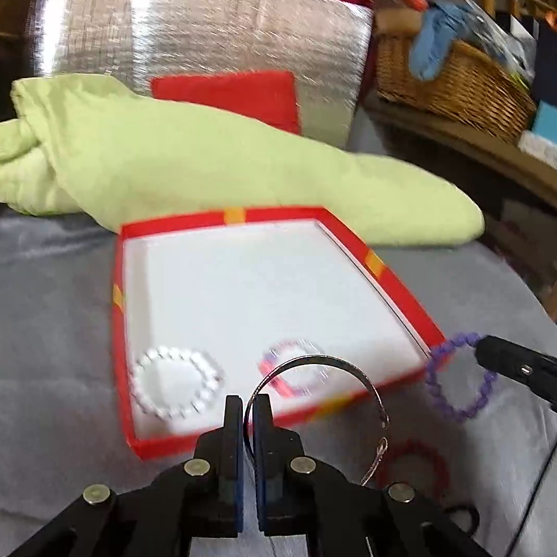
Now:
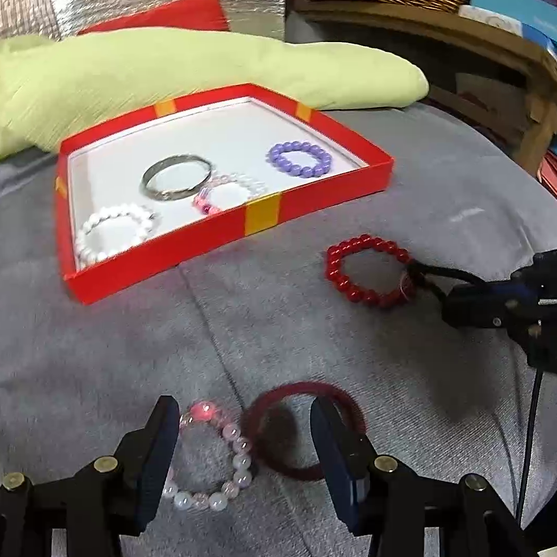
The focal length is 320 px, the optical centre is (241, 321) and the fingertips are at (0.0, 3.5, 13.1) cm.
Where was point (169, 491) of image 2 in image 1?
out of view
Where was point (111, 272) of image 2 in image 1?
[177, 445]
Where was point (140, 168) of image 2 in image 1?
[204, 291]
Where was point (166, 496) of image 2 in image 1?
out of view
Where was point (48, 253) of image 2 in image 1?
[99, 377]
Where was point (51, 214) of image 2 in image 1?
[104, 321]
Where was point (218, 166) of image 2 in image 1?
[286, 321]
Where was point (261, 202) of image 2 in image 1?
[331, 404]
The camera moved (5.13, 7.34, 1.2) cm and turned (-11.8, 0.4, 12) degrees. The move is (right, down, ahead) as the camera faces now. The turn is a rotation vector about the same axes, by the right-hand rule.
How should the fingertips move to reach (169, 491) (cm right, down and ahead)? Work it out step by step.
In image 1: out of view, so can't triangulate
Depth by eye ≈ 12.2 cm
Right of the camera ≈ -3.1 cm
Down from the camera ≈ 7.3 cm
Offset = (right, down, depth) − fingertips = (-3.1, 7.3, 12.2) − (0.0, 3.5, 13.1) = (-3.1, 3.8, -0.9) cm
Is that point where the fingertips would close? no
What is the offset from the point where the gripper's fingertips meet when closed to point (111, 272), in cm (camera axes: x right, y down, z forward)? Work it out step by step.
In image 1: (177, 445)
Lens distortion: too large to triangulate
Depth by eye ≈ 18.3 cm
Right of the camera ≈ -8.0 cm
Down from the camera ≈ -3.0 cm
Offset = (right, down, depth) − fingertips = (-8.0, -3.0, 18.3) − (0.0, 3.5, 13.1) = (-8.0, -6.5, 5.2) cm
Is that point where the fingertips would close? no
